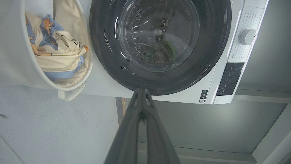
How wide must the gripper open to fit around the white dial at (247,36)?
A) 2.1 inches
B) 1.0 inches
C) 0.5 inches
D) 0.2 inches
A

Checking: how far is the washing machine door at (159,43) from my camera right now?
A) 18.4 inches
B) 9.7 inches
A

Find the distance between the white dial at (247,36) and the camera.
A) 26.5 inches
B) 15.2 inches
B

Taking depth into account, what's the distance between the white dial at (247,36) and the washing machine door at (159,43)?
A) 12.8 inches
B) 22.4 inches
A

